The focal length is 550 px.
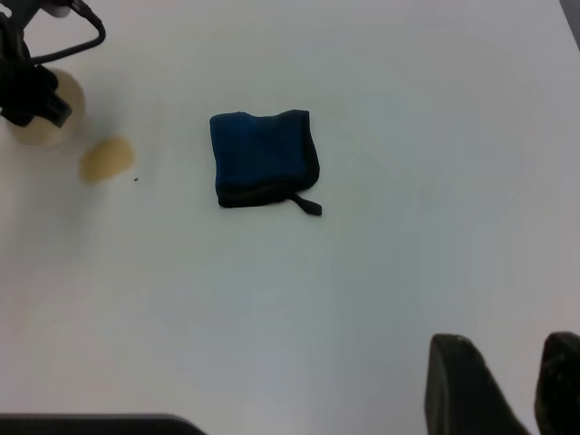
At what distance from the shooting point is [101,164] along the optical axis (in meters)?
0.60

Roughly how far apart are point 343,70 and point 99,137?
29.5cm

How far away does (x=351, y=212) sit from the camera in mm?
547

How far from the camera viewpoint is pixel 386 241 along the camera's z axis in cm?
52.6

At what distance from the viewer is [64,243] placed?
1.796 ft

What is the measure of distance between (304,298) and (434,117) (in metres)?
0.26

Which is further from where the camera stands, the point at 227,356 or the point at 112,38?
the point at 112,38

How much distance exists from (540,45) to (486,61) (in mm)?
73

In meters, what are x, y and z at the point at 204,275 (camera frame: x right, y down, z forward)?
(-0.076, 0.050, 0.519)

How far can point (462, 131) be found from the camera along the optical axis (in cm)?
59.8

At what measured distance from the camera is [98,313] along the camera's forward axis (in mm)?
504

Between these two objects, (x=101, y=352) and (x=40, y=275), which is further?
(x=40, y=275)

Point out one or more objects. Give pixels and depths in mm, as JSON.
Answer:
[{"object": "rag", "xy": [263, 156], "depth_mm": 577}]

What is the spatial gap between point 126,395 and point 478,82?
1.640 feet

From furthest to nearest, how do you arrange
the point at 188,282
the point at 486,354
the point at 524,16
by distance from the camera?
the point at 524,16
the point at 188,282
the point at 486,354

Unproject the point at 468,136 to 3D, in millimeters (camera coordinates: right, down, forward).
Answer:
(196, -92, 594)

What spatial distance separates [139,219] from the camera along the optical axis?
558 mm

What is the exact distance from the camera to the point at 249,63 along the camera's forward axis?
0.68 meters
